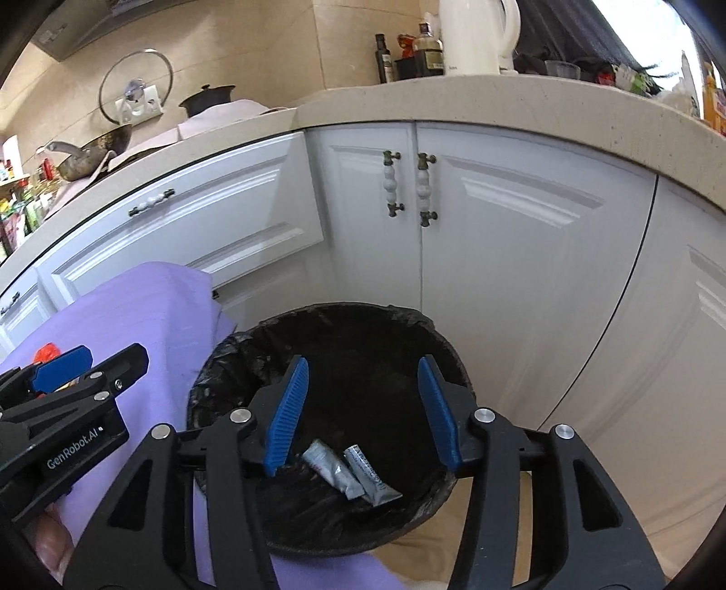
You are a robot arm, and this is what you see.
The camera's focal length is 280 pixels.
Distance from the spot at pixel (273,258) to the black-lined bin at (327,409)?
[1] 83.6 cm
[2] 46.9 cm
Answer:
2
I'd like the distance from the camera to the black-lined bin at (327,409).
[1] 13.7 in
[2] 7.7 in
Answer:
1
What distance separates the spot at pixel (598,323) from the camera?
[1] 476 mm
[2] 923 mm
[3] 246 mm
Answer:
3
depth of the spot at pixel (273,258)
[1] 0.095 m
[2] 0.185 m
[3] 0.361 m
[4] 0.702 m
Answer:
4
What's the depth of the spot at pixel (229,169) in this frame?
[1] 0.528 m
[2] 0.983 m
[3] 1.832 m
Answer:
1
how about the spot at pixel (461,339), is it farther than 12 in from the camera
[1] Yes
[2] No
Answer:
1
